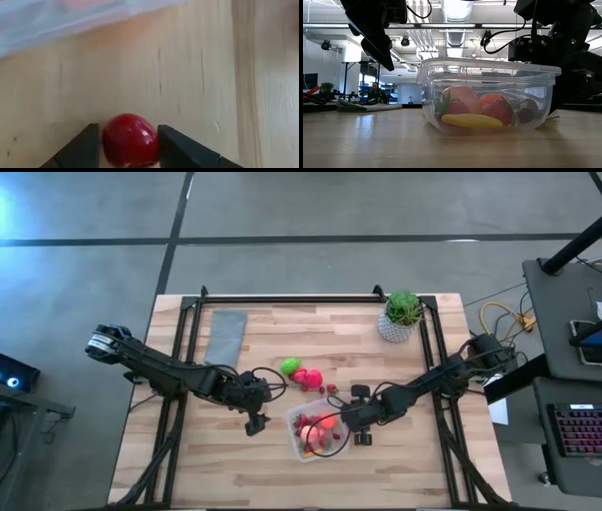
Query: What distance is the small red cherry at (x=130, y=142) from the camera at? Measure in m.
Result: Approximately 0.097 m.
Query: Straight-line distance, point (x=287, y=148) to the small red cherry at (x=130, y=142)? Measure in m.
Result: The distance is about 0.077 m.
Query: Which of point (x=245, y=104) and point (x=19, y=156) is at the greater distance from the camera?
Result: Farther: point (x=245, y=104)
Query: Point (x=19, y=156) from point (x=266, y=135), distance? Measure in m.
Result: Looks like 0.111 m.
Query: Between point (x=118, y=129) and point (x=266, y=135), how much farther out is the latter? Measure in m.
Result: About 0.026 m.
Query: what depth is point (x=144, y=22) at
Measure in m.
Result: The depth is 0.117 m.
Query: How far into the scene is point (x=287, y=148), counting from the camera? Measure in m.
Result: It's 0.126 m away.
Query: distance from camera to point (x=186, y=144)? Measure in m.
Result: Somewhere near 0.087 m.
